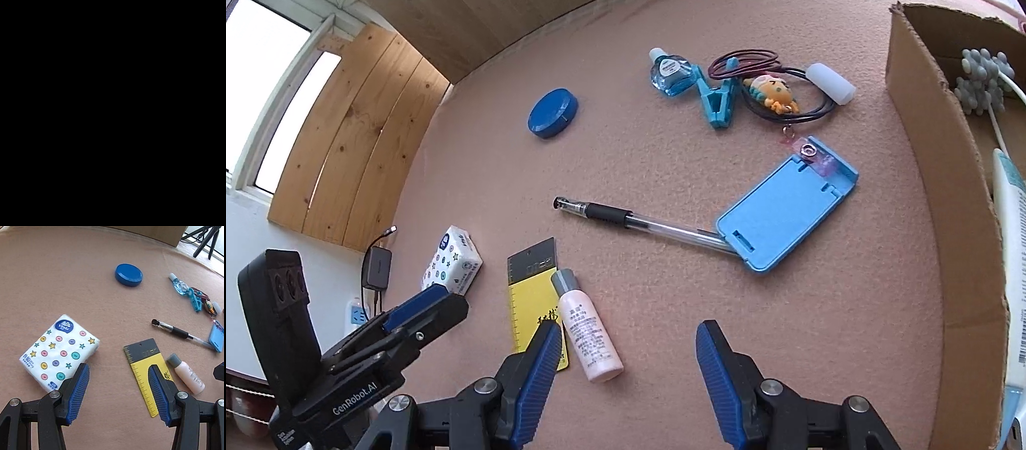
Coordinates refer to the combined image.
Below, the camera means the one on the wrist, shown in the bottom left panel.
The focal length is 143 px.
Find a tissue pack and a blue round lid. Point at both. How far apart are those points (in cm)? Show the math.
Tissue pack: at (59, 352), depth ≈ 13.0 cm
Blue round lid: at (128, 275), depth ≈ 23.4 cm
Difference in the image plane ≈ 13.7 cm
Depth difference = 23.4 − 13.0 = 10.4 cm
Straight-line distance = √(difference in the image plane² + depth difference²) = √(13.7² + 10.4²) = 17.2 cm
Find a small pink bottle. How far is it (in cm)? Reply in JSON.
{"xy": [185, 373], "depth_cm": 17.3}
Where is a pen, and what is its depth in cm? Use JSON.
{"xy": [180, 333], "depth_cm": 21.3}
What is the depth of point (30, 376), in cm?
13.5
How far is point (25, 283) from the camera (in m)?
0.186
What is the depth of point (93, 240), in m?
0.284
